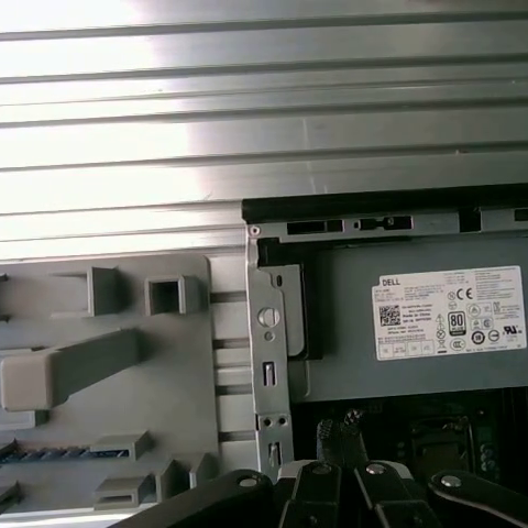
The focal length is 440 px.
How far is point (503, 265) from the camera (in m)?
0.222
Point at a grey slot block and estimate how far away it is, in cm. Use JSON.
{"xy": [39, 380], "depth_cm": 22.8}
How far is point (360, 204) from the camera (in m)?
0.209
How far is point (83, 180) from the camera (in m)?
0.377
